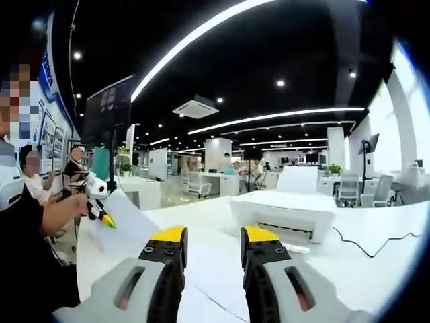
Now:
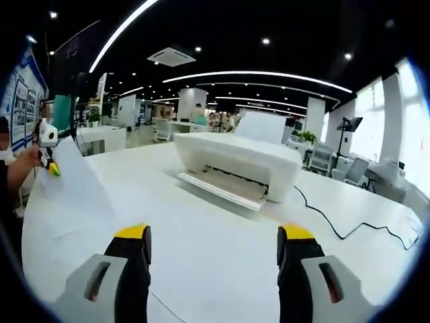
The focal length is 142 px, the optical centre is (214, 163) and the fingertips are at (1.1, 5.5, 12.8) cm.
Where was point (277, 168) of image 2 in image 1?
[320, 218]
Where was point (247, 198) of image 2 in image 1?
[297, 245]
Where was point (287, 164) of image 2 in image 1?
[326, 213]
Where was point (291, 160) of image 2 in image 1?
[330, 210]
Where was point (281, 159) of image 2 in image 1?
[323, 211]
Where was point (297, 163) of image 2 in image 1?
[334, 211]
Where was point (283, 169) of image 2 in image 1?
[324, 217]
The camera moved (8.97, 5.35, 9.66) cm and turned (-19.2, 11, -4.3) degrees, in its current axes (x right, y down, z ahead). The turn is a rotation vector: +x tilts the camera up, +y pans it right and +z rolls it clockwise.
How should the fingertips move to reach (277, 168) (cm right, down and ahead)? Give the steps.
Same point in image 1: (320, 218)
Lens distortion: too large to triangulate
Estimated depth ~ 31.1 cm
Right of the camera ~ 15.0 cm
Down from the camera ~ 1.2 cm
From the fingertips = (right, down, depth) - fingertips = (15.0, 1.2, 31.1) - (1.1, 5.5, 12.8) = (13.9, -4.3, 18.3) cm
Between the fingers? no
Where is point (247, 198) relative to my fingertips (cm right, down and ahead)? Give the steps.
Same point in image 1: (297, 245)
Lens distortion: too large to triangulate
Estimated depth ~ 36.8 cm
Right of the camera ~ 9.0 cm
Down from the camera ~ 9.5 cm
From the fingertips = (right, down, depth) - fingertips = (9.0, 9.5, 36.8) - (1.1, 5.5, 12.8) = (7.9, 4.0, 24.0) cm
Between the fingers? no
